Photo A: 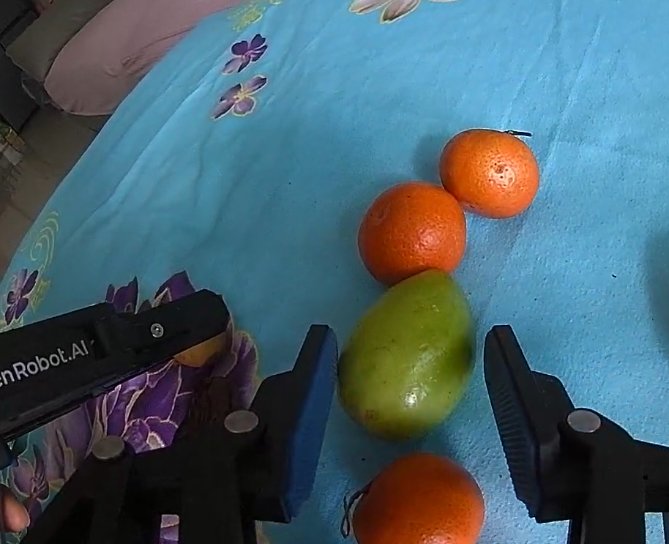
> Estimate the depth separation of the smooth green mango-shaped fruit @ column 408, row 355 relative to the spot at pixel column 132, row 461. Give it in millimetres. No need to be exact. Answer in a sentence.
Measured from the camera, the smooth green mango-shaped fruit @ column 408, row 355 sits behind the spot at pixel column 132, row 461 by 40 mm.
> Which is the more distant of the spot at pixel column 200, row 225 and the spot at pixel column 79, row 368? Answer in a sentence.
Of the spot at pixel column 200, row 225 and the spot at pixel column 79, row 368, the one farther from the camera is the spot at pixel column 200, row 225.
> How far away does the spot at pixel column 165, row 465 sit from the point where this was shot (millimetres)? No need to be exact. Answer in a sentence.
In camera coordinates, the spot at pixel column 165, row 465 has a depth of 78 mm.
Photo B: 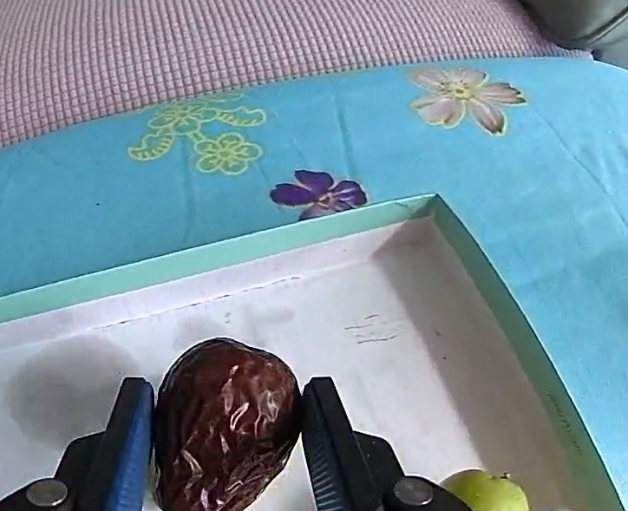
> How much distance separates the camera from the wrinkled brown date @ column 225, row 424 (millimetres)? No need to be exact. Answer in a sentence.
From the lens, the wrinkled brown date @ column 225, row 424 is about 108 mm away.
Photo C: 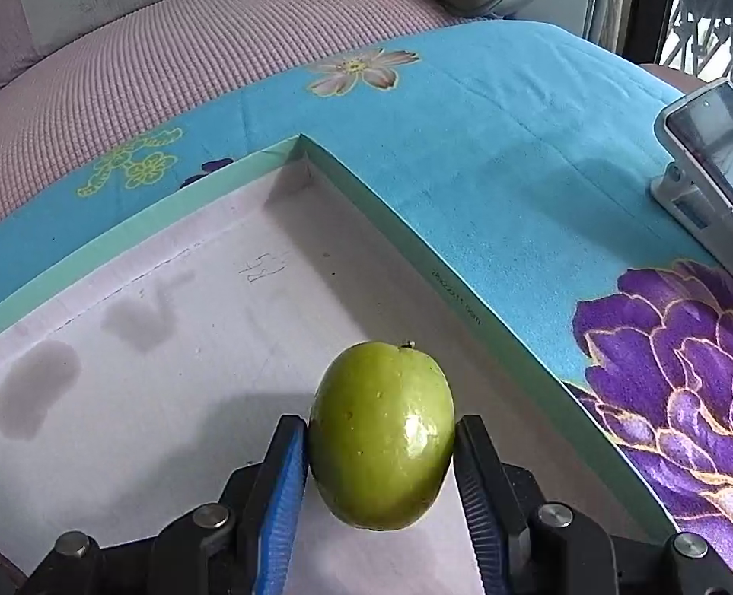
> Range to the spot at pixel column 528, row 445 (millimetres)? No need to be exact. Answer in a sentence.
The camera sees the spot at pixel column 528, row 445 at a depth of 141 mm.
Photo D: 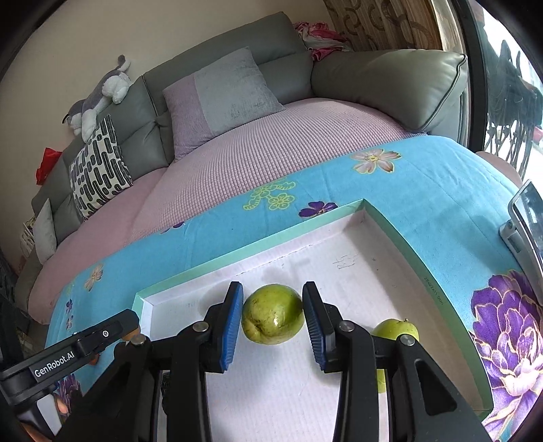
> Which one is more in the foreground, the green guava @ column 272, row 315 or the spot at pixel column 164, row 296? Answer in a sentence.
In the comparison between the green guava @ column 272, row 315 and the spot at pixel column 164, row 296, the closer to the camera is the green guava @ column 272, row 315.
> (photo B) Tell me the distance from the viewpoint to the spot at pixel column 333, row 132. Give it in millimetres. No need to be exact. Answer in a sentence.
The spot at pixel column 333, row 132 appears at a camera distance of 299 mm.
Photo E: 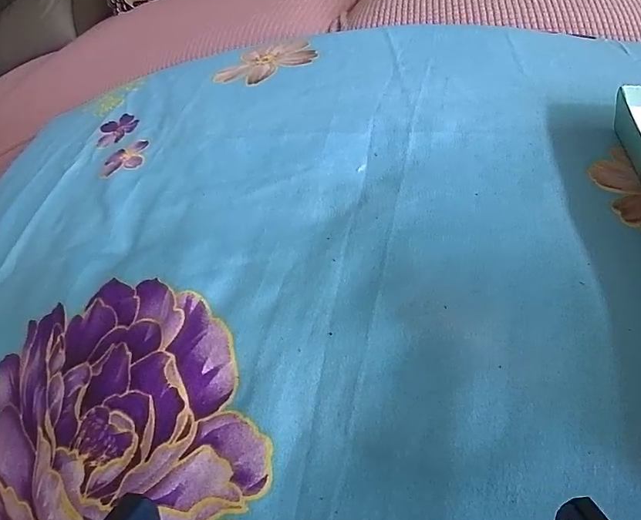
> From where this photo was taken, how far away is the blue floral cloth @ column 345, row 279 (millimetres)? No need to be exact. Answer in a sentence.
Looking through the camera, the blue floral cloth @ column 345, row 279 is about 200 mm away.
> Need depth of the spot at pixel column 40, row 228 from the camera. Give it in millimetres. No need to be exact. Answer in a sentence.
The spot at pixel column 40, row 228 appears at a camera distance of 306 mm.
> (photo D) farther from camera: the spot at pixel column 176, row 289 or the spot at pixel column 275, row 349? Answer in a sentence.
Between the spot at pixel column 176, row 289 and the spot at pixel column 275, row 349, the one lying at greater depth is the spot at pixel column 176, row 289.
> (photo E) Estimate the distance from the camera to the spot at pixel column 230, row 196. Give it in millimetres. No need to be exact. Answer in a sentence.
The spot at pixel column 230, row 196 appears at a camera distance of 262 mm.
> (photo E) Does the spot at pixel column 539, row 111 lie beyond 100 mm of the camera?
Yep.
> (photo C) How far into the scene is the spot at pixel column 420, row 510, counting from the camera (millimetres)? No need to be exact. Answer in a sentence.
The spot at pixel column 420, row 510 appears at a camera distance of 108 mm.
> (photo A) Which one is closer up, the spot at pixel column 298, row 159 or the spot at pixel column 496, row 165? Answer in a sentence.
Between the spot at pixel column 496, row 165 and the spot at pixel column 298, row 159, the nearer to the camera turns out to be the spot at pixel column 496, row 165.
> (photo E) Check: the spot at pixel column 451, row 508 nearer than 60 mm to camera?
Nope.
